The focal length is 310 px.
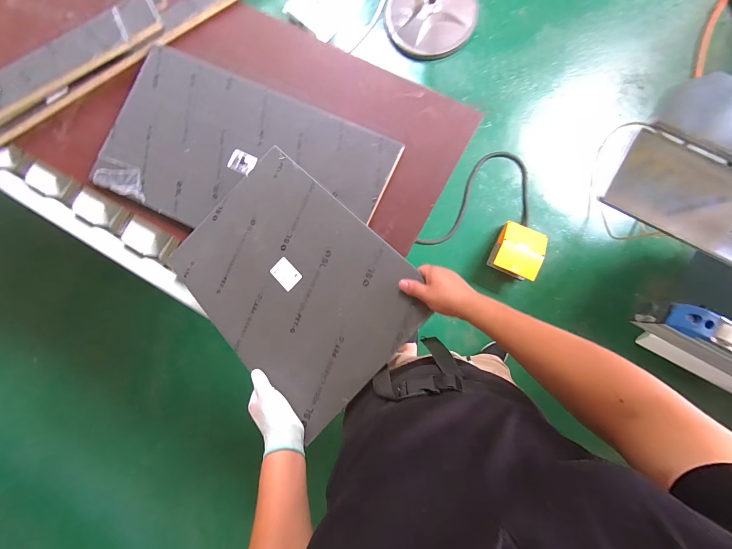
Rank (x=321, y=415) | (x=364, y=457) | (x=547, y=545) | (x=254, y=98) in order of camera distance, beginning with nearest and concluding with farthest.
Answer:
1. (x=547, y=545)
2. (x=364, y=457)
3. (x=321, y=415)
4. (x=254, y=98)

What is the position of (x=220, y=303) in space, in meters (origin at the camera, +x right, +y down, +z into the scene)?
(-0.297, 0.060, 0.638)

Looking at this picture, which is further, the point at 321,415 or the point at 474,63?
the point at 474,63

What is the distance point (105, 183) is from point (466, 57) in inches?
60.36

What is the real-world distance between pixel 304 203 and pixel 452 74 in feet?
4.289

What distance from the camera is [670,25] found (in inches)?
53.68

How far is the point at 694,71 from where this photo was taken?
138.5 cm

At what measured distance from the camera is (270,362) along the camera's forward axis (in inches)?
22.67

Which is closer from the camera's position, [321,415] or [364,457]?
[364,457]

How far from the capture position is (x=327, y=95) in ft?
2.440

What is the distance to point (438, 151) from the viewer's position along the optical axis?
0.720m

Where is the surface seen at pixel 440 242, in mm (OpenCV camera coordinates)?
(339, -143, 1412)

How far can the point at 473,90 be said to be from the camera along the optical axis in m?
1.472

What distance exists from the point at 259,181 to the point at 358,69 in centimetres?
38.5

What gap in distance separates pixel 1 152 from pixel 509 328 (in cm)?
131.4

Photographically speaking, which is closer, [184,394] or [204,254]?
[204,254]

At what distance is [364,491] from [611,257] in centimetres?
153.5

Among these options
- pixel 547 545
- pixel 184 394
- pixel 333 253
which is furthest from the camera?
pixel 184 394

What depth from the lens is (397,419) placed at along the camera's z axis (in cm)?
38.7

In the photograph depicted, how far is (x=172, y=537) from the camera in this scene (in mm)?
1573

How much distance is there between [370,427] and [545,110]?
5.579ft

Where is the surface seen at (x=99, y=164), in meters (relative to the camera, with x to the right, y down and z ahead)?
(-0.652, -0.269, 0.762)

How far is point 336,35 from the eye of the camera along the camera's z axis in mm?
1518
